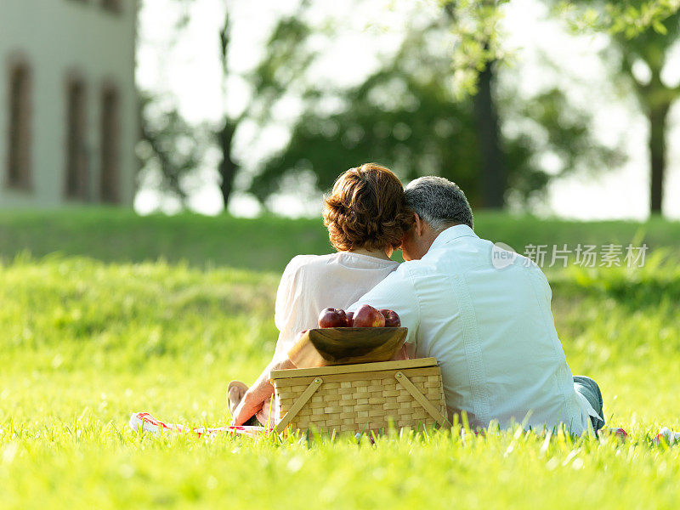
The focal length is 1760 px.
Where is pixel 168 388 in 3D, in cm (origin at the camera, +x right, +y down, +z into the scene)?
(-166, 129, 1697)

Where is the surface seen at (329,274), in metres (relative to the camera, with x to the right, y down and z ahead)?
(-0.05, 0.10, 8.64)

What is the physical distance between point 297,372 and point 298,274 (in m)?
0.84

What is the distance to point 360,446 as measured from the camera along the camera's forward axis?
24.3ft

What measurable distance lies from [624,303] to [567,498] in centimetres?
1857

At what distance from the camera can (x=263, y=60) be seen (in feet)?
189

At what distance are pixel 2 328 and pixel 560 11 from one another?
8454 mm

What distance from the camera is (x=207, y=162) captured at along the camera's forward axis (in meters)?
66.2

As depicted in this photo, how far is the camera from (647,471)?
22.0 feet

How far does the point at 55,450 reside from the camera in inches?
295

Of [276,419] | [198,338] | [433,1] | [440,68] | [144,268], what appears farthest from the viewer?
[440,68]

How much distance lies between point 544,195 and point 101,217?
117ft

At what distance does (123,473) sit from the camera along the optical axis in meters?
5.79

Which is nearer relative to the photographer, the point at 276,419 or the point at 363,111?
the point at 276,419

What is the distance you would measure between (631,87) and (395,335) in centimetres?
4485

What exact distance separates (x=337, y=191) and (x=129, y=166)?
4295cm

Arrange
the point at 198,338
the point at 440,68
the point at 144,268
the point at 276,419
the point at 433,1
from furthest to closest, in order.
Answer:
the point at 440,68 → the point at 144,268 → the point at 198,338 → the point at 433,1 → the point at 276,419

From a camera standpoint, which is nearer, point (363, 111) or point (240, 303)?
point (240, 303)

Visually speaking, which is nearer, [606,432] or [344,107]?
[606,432]

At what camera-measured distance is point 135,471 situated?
5867 mm

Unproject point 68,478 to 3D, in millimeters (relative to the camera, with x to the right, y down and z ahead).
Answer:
(-901, 740, 5824)

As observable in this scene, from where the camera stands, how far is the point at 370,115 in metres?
66.2

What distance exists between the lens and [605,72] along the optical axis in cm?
5141
